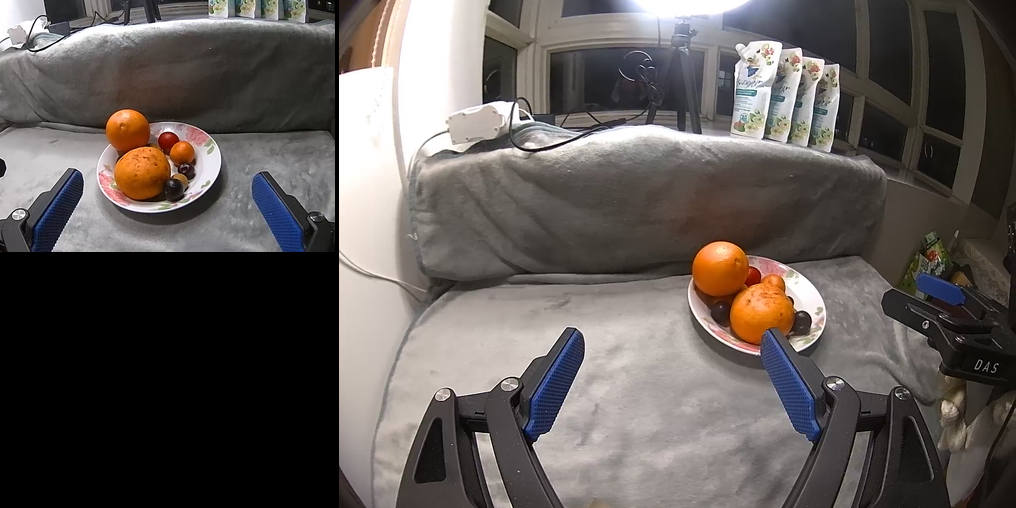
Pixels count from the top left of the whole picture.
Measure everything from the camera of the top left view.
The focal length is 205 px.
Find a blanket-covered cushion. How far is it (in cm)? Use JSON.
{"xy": [165, 70], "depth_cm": 31.6}
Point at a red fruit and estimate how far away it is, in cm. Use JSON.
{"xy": [168, 140], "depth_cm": 31.6}
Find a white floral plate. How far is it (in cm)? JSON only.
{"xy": [210, 151], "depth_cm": 29.1}
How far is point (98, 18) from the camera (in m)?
0.99
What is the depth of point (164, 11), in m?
0.96
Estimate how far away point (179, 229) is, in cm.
21.4
